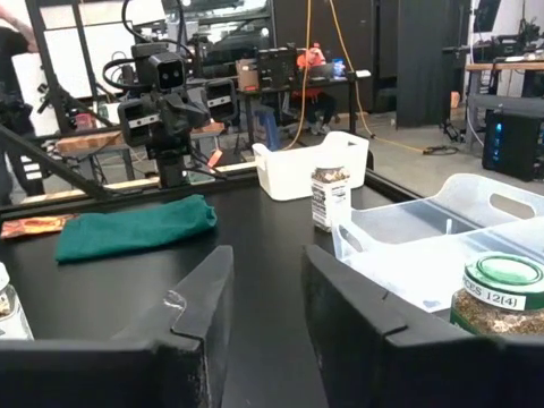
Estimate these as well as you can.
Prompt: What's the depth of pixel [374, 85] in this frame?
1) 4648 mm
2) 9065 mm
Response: 1

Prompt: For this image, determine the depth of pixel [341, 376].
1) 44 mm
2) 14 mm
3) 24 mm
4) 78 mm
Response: 4

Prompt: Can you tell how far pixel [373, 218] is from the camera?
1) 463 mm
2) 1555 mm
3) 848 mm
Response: 1

